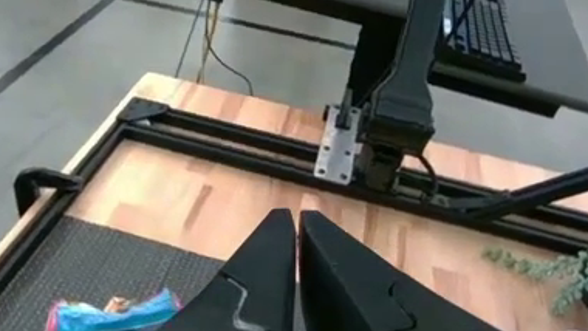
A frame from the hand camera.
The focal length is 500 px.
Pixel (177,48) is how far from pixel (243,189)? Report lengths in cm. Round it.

204

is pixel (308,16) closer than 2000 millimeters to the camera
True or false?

False.

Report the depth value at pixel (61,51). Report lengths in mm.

2336

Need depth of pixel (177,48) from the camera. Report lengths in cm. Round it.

253

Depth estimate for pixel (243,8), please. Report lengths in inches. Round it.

119

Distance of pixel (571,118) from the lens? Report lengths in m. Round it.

2.56

